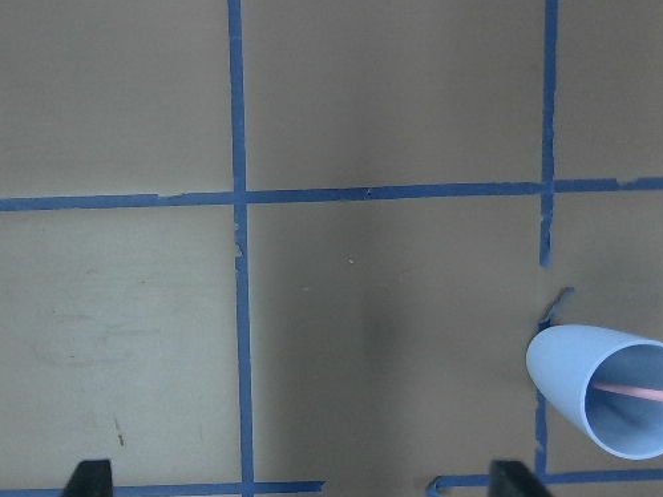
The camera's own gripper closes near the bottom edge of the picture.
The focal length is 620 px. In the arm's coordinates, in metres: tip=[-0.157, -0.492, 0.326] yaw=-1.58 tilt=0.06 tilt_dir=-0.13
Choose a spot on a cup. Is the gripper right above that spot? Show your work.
Cup: at (570, 358)
Going straight down, the gripper lands at: (264, 303)
Gap right in the picture ≈ 0.207 m
Gap up in the picture ≈ -0.033 m
Picture right, in the arm's axes = (cos(yaw), sin(yaw)) = (cos(-1.58), sin(-1.58)) = (-0.009, -1.000)
Picture up, in the arm's axes = (-sin(yaw), cos(yaw)) = (1.000, -0.009)
Move = gap right × picture right + gap up × picture up = 0.207 × (-0.009, -1.000) + (-0.033) × (1.000, -0.009) = (-0.035, -0.207) m
New position = tip + move = (-0.157, -0.492) + (-0.035, -0.207) = (-0.192, -0.699) m
Distance to move = √((-0.035)² + (-0.207)²) = 0.210 m
Lined up (within 0.02 m)? 0.210 ≥ 0.02, so no
